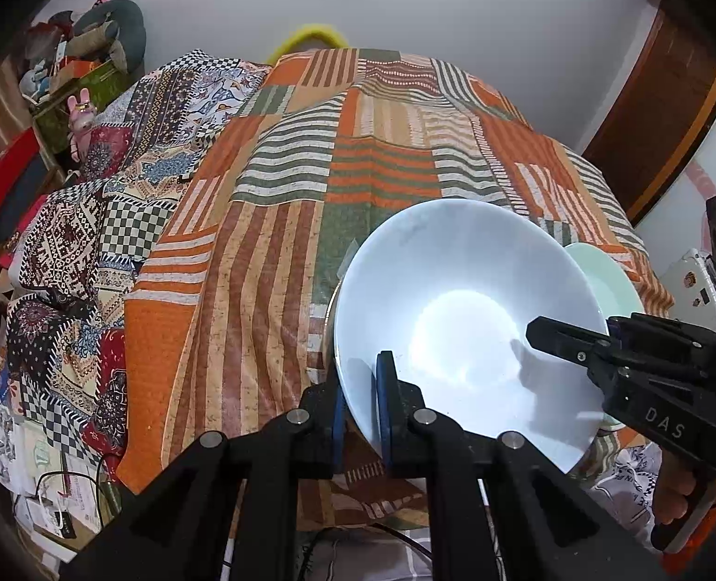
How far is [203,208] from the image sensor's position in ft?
0.98

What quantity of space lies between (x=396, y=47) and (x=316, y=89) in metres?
1.03

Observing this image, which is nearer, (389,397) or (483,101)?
(389,397)

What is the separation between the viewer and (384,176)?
0.896 ft

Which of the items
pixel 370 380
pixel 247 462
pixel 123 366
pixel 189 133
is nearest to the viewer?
pixel 247 462

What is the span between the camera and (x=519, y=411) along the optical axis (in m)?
0.13

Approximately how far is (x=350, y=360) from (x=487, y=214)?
10.5 cm

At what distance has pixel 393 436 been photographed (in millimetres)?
72

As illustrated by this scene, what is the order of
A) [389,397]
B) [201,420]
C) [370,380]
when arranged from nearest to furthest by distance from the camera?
[389,397], [370,380], [201,420]

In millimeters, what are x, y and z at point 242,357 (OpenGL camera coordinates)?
(-75, -43, -171)

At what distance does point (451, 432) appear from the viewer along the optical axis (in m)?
0.07

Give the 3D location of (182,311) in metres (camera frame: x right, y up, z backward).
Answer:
(-0.148, -0.018, -0.210)

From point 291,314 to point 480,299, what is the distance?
0.12 meters

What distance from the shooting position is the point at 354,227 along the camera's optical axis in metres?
0.23

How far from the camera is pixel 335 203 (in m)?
0.25

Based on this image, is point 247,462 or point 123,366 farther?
point 123,366

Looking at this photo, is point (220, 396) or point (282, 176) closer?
point (220, 396)

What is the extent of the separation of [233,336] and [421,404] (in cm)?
13.8

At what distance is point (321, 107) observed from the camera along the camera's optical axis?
0.34m

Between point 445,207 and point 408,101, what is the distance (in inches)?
16.45

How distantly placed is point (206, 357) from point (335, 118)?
0.31 meters

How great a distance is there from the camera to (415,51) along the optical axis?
1070mm

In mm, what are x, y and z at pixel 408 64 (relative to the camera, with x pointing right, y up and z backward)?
(122, 564, -544)
